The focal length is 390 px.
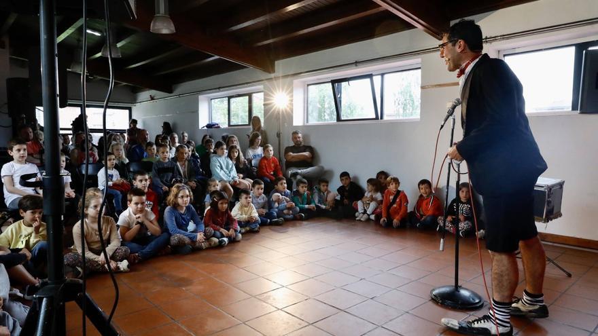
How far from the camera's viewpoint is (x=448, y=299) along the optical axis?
2.50 meters

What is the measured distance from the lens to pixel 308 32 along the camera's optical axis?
5.94 metres

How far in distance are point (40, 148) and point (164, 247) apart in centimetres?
288

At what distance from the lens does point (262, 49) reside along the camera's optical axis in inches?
268

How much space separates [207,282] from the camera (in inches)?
114

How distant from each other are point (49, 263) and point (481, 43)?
216 cm

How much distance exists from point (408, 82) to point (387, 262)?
3.00 meters

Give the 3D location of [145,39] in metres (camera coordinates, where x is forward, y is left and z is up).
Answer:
(7.30, 2.90, 2.43)

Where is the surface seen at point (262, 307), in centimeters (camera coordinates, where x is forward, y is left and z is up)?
(244, 23, -89)

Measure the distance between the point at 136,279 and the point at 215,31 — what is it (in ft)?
14.3

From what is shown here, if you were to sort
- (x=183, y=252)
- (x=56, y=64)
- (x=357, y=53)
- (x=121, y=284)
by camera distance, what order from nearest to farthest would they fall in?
(x=56, y=64)
(x=121, y=284)
(x=183, y=252)
(x=357, y=53)

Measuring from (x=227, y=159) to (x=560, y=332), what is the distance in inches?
178

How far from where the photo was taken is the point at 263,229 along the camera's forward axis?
4812 mm

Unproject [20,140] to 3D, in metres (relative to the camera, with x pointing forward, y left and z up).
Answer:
(3.77, 2.72, 0.27)

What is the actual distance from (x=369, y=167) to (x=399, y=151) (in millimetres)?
578

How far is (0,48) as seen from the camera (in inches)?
274

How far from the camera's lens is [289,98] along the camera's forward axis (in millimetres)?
6887

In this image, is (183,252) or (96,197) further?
(183,252)

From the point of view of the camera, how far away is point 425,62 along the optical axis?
4.99 m

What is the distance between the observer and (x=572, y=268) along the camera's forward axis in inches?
129

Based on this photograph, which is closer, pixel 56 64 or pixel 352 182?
pixel 56 64

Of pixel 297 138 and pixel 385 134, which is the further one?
pixel 297 138

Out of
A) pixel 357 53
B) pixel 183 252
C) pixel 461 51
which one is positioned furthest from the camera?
pixel 357 53
